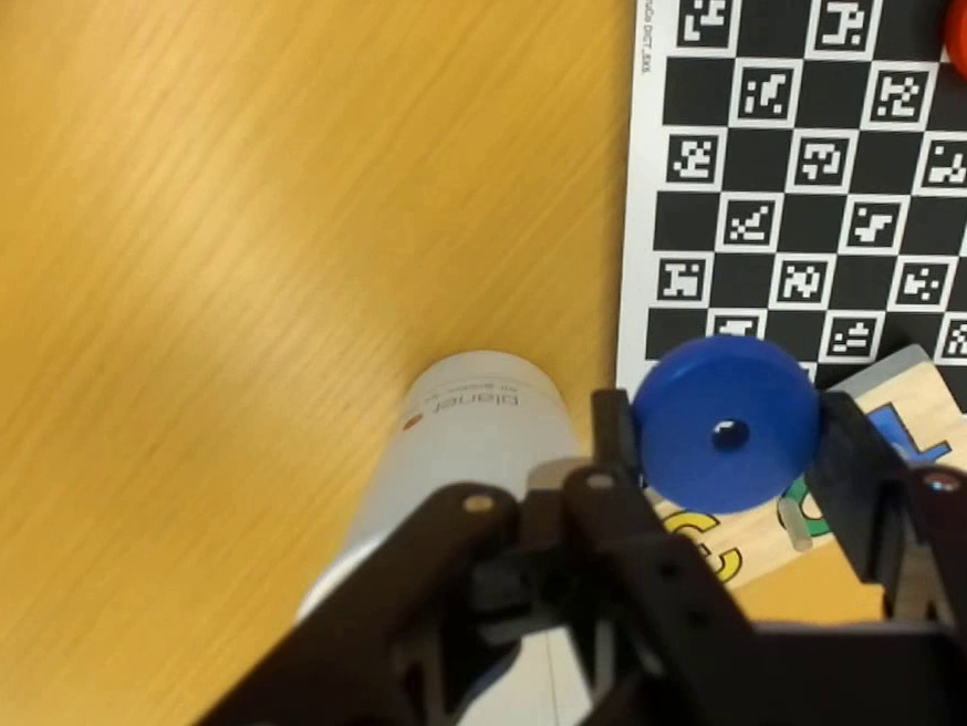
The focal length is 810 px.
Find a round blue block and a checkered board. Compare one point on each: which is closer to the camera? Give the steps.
Round blue block: pixel (728, 397), depth ≈ 16.0 cm
Checkered board: pixel (831, 163), depth ≈ 25.0 cm
Comparison: 16.0 < 25.0
Closer to the camera: round blue block
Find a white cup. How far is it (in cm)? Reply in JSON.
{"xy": [481, 428], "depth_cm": 22.3}
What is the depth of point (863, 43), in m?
0.235
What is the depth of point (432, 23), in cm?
23.3
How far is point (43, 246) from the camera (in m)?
0.253
